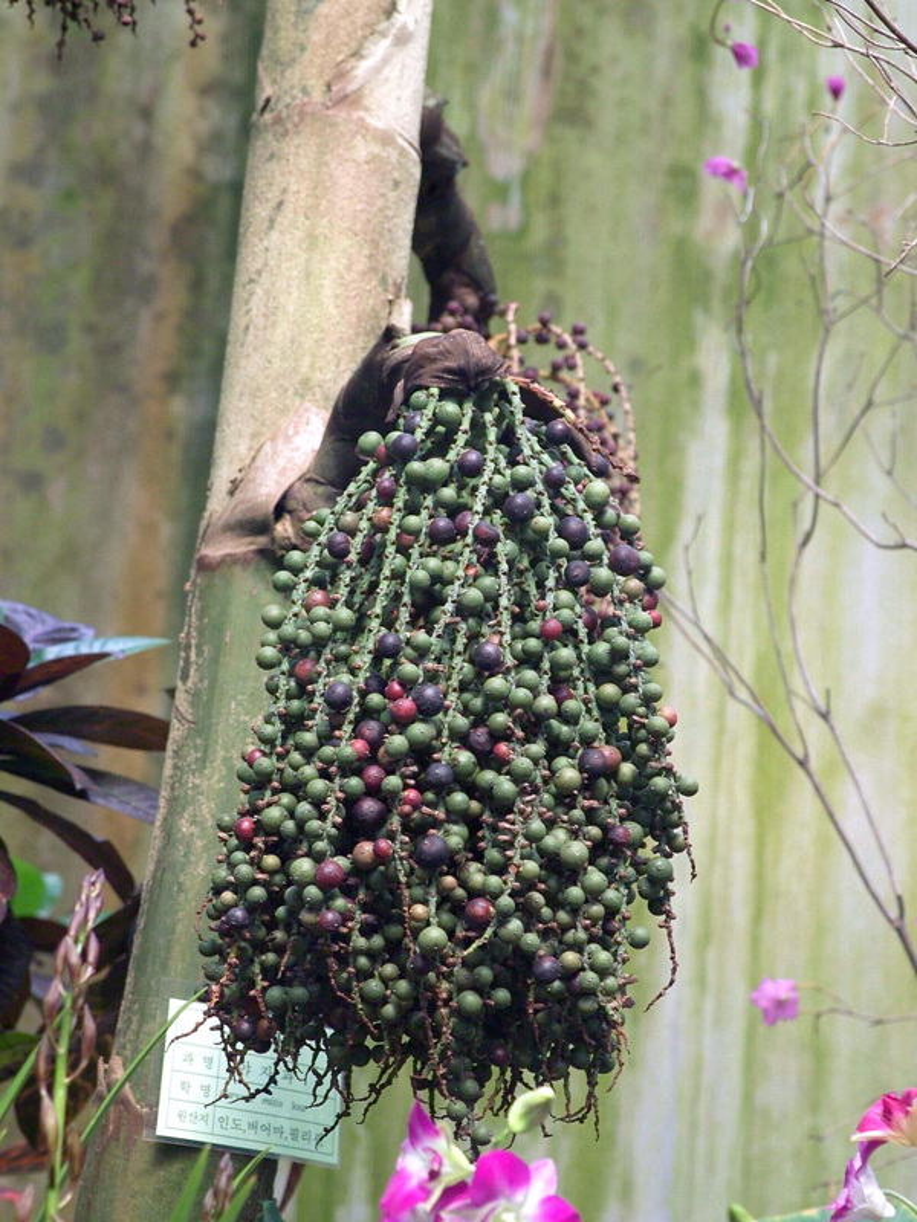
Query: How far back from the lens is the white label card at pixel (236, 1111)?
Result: about 142.2 cm
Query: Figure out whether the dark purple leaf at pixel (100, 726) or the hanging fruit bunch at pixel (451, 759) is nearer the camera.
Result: the hanging fruit bunch
